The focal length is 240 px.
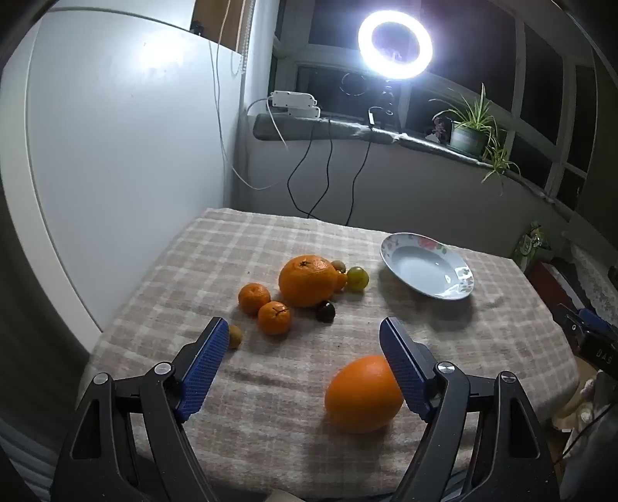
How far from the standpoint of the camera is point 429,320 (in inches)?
11.78

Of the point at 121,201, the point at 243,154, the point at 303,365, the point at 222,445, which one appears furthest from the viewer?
the point at 243,154

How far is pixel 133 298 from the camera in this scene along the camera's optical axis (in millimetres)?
271

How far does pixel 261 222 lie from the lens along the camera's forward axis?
1.544ft

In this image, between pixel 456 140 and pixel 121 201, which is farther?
pixel 456 140

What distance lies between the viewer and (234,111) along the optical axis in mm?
573

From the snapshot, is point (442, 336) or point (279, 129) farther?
point (279, 129)

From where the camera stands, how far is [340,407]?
154mm

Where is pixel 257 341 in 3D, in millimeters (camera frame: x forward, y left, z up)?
(254, 54, -96)

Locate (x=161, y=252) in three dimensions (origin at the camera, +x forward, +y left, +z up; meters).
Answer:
(0.378, 0.262, 0.008)

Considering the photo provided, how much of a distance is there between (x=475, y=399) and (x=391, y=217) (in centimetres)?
77.4

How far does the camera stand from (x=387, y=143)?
24.51 inches

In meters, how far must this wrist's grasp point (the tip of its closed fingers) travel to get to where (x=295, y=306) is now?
0.168

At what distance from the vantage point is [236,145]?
26.06 inches

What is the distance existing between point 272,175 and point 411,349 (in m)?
0.709

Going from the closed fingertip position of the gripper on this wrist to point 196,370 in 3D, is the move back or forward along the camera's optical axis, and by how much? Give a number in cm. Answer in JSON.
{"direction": "back", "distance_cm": 5.9}

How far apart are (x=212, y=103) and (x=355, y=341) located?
559mm

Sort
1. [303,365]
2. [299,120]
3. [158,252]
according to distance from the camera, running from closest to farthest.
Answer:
[303,365], [158,252], [299,120]

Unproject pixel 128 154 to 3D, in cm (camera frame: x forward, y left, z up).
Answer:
(24.6, 25.0, 14.5)

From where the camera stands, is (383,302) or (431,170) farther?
(431,170)

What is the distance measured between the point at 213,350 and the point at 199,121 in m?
0.499

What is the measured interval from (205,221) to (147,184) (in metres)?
0.161

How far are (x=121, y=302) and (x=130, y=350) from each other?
104 millimetres

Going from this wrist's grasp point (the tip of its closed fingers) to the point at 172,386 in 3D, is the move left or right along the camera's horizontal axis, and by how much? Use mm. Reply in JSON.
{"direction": "left", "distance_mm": 45}

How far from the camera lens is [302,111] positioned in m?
0.631

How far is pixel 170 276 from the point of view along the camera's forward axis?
316 millimetres

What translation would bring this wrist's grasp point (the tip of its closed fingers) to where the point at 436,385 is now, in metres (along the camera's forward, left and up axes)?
(-0.065, -0.046, -0.011)
